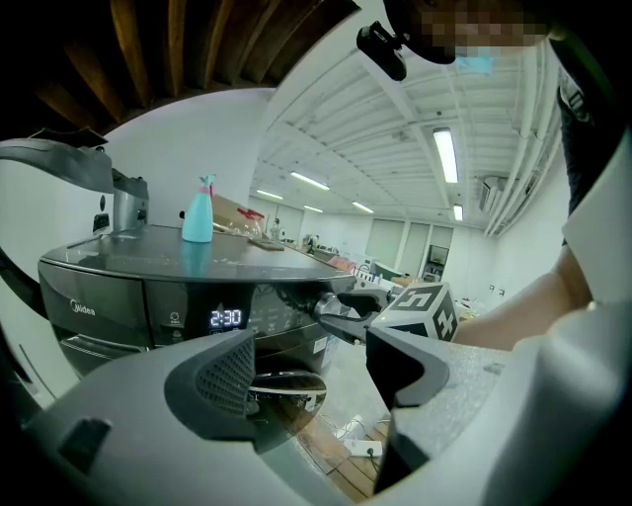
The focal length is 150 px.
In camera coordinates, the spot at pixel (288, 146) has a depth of 282 centimetres.
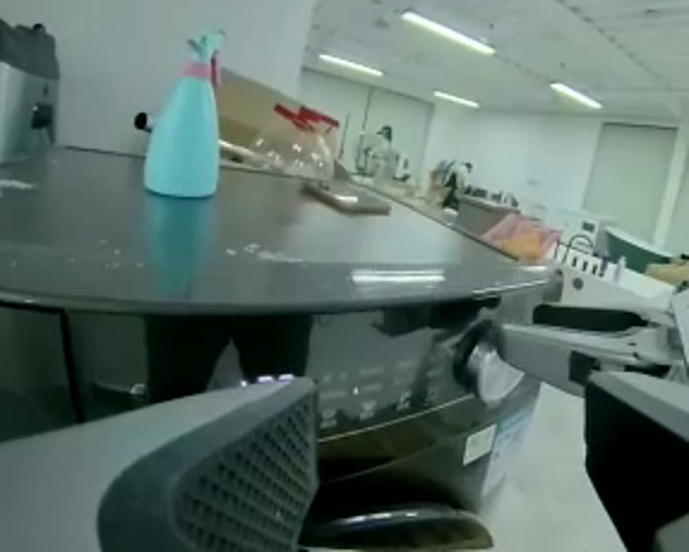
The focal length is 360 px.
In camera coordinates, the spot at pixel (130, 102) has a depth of 133 centimetres.
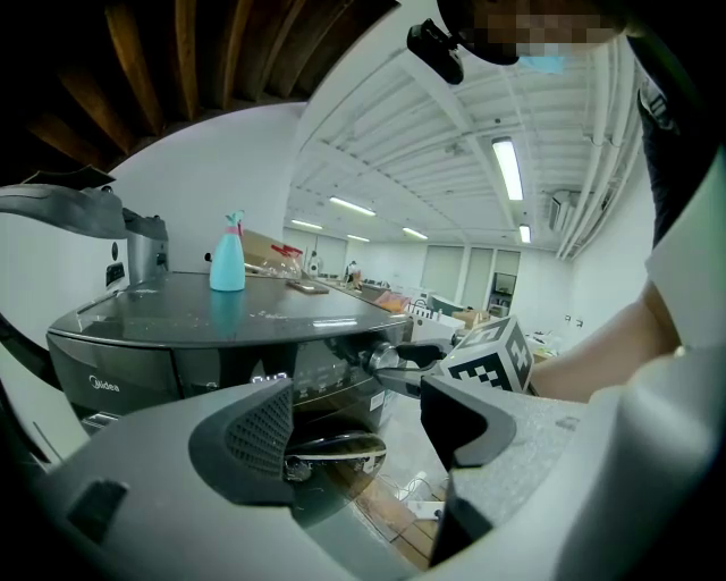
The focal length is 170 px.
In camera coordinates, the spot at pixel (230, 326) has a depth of 18 centimetres.
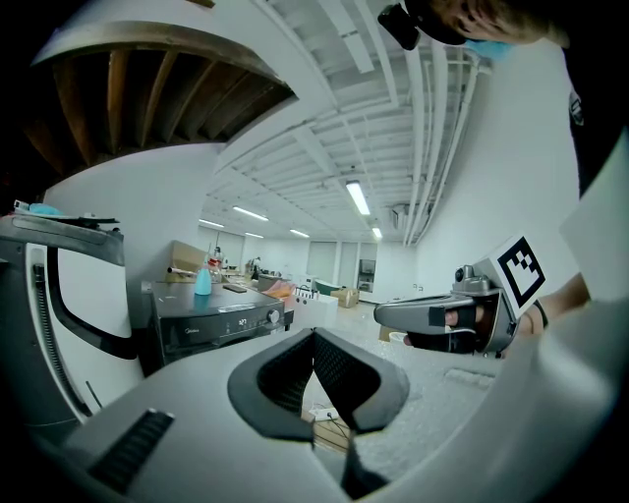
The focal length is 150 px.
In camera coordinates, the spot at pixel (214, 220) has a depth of 489 centimetres.
